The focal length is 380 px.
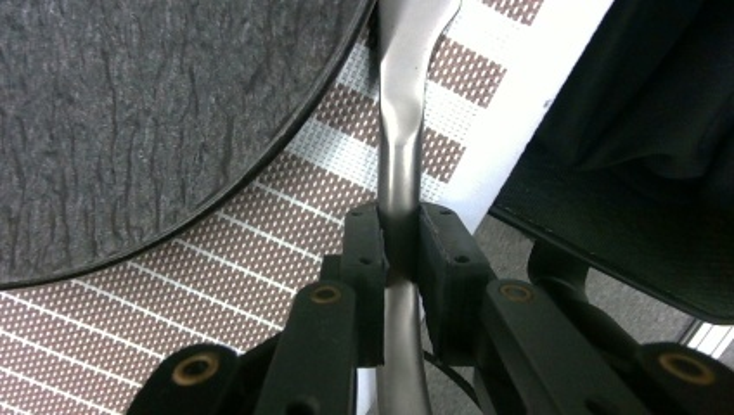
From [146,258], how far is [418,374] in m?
0.084

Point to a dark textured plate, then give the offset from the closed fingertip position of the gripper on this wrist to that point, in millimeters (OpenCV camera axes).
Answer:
(130, 111), offset (-64, -30, -27)

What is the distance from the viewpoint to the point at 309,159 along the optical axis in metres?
0.104

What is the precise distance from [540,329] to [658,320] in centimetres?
91.7

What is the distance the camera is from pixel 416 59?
0.079 m

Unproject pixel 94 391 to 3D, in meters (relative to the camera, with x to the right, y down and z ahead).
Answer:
(-0.087, 0.059, 0.119)

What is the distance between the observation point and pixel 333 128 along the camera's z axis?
103 millimetres

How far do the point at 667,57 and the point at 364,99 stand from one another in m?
0.195

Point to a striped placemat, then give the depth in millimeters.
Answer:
[286,260], 110 millimeters

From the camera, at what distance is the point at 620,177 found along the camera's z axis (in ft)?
0.777

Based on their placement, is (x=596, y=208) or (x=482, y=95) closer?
(x=482, y=95)

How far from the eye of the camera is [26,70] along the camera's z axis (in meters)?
0.089

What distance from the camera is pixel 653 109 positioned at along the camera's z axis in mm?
205

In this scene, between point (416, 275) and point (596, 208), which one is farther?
point (596, 208)

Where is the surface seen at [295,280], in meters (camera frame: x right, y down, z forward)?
(-0.021, 0.022, 0.112)

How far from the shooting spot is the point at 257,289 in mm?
112

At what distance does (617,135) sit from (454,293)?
0.661 ft

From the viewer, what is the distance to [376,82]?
9.2 centimetres

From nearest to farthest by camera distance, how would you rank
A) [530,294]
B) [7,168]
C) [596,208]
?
[530,294] < [7,168] < [596,208]
